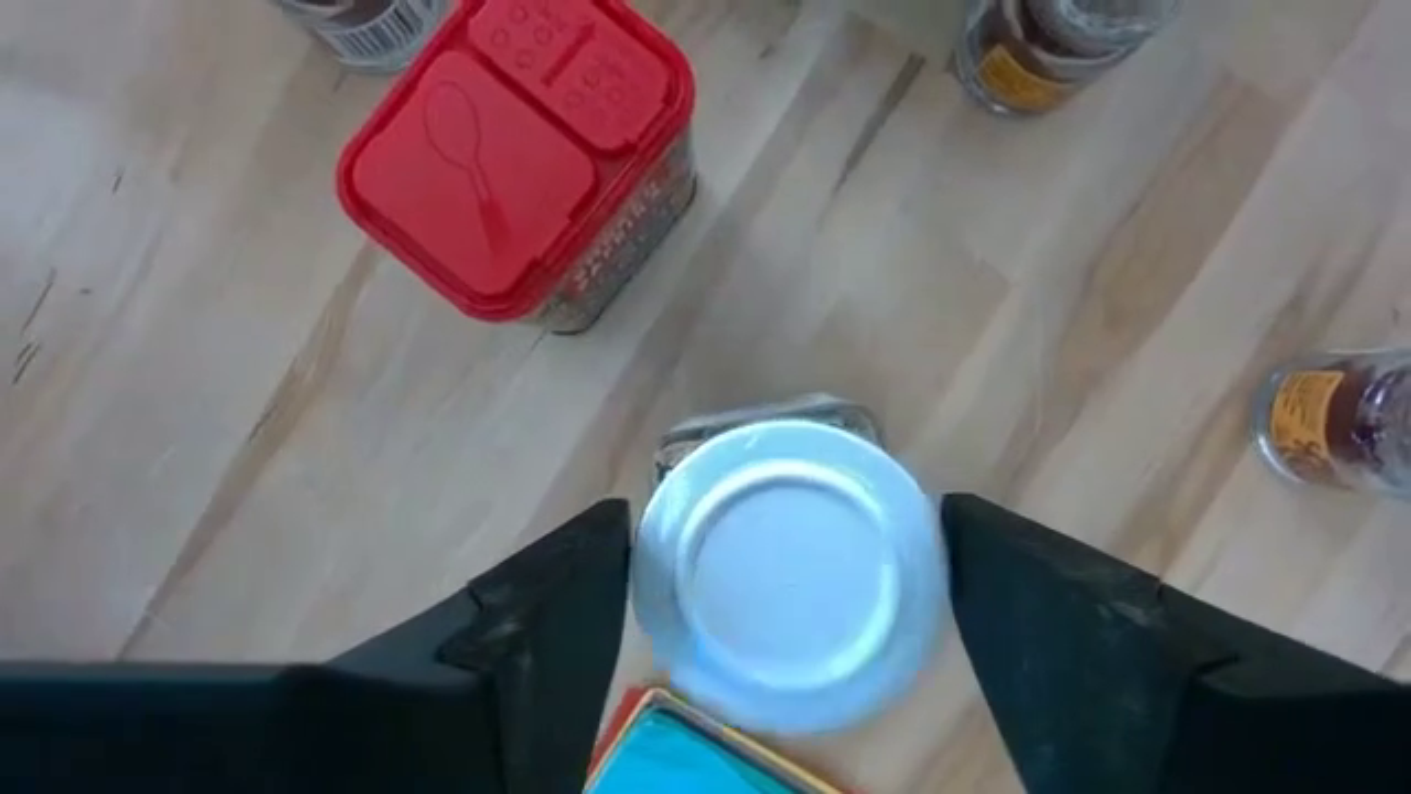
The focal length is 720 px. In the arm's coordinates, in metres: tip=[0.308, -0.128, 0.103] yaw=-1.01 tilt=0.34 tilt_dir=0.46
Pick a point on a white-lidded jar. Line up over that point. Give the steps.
White-lidded jar: pixel (792, 572)
Going straight down, the gripper lands at: (776, 527)
Error right in the image ~ 0.001 m
Error up in the image ~ -0.004 m
Image right, in the arm's axes = (cos(yaw), sin(yaw)) = (cos(-1.01), sin(-1.01)) = (0.532, -0.847)
Image up, in the arm's axes = (-sin(yaw), cos(yaw)) = (0.847, 0.532)
Move = error right * image right + error up * image up = 0.001 * (0.532, -0.847) + (-0.004) * (0.847, 0.532) = (-0.003, -0.003) m
Goal = tip + move = (0.308, -0.128) + (-0.003, -0.003) = (0.305, -0.131) m
Distance to move = sqrt((-0.003)**2 + (-0.003)**2) = 0.004 m
Lined up before the move (within 0.02 m)? 0.004 < 0.02, so yes
